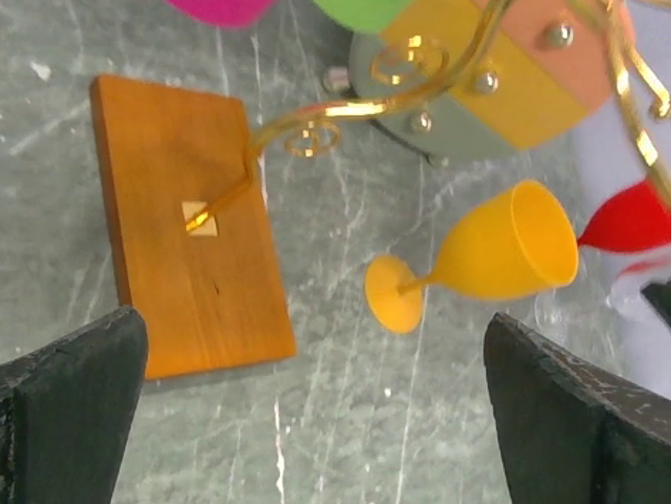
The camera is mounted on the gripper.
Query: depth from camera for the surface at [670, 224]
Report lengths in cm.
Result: Approx. 65.7 centimetres.
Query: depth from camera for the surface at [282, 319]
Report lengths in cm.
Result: Approx. 45.3 centimetres.
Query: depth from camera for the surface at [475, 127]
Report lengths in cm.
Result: Approx. 59.9 centimetres.
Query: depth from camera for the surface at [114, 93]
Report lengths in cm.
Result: Approx. 42.1 centimetres.
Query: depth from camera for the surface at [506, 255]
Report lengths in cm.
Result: Approx. 43.8 centimetres.
